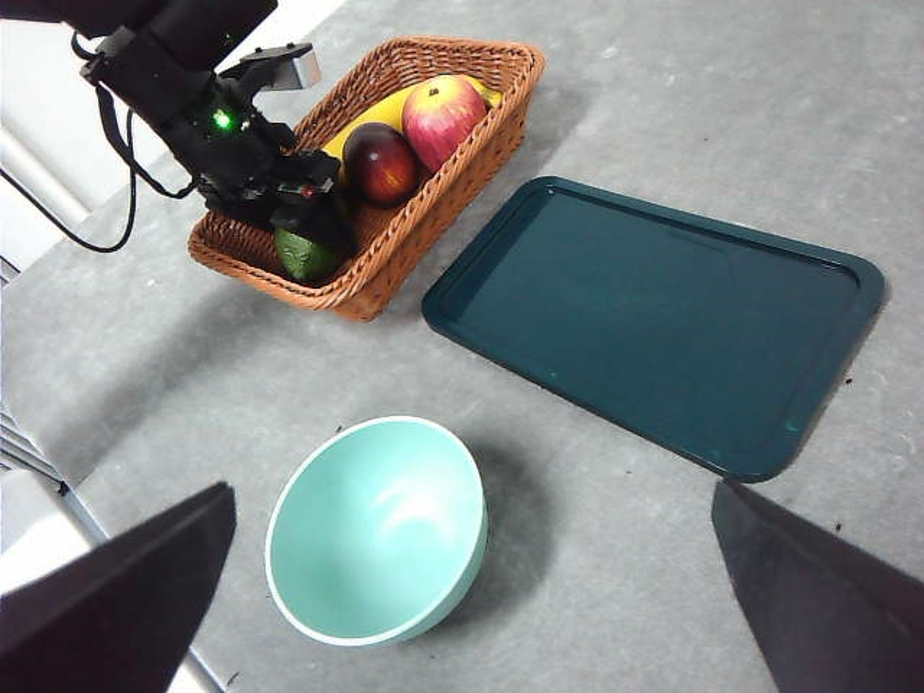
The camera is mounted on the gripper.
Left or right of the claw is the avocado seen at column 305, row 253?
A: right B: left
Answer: B: left
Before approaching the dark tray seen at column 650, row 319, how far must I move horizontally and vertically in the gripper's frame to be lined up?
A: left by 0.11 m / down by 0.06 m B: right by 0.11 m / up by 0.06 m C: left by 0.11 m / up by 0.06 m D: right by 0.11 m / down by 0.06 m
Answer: D: right by 0.11 m / down by 0.06 m
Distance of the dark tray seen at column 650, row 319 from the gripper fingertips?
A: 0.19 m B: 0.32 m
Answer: B: 0.32 m
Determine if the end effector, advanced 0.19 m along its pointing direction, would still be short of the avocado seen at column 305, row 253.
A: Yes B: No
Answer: A: Yes
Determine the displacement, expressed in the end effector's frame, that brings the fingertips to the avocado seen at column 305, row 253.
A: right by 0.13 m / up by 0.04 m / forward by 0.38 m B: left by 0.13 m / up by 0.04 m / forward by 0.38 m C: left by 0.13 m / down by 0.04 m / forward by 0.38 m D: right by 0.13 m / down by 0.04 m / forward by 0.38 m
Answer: C: left by 0.13 m / down by 0.04 m / forward by 0.38 m
